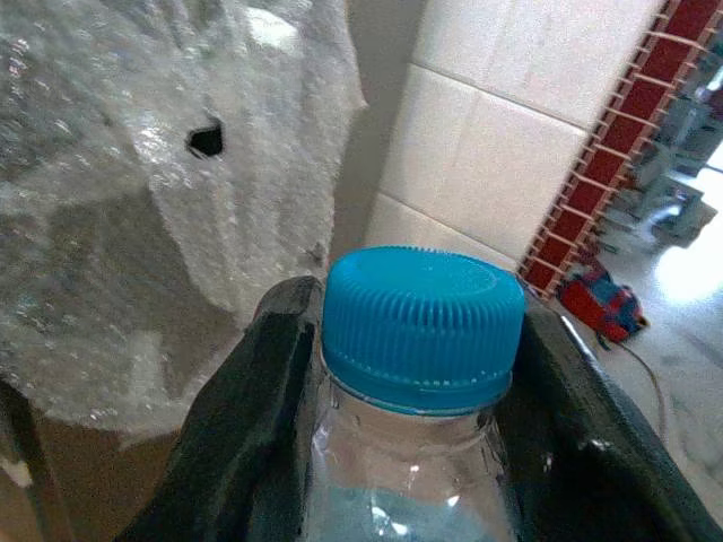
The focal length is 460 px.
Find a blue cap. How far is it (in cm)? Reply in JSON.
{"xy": [423, 324], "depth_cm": 6.0}
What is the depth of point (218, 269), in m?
0.308
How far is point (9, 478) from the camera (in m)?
0.472
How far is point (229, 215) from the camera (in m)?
0.285
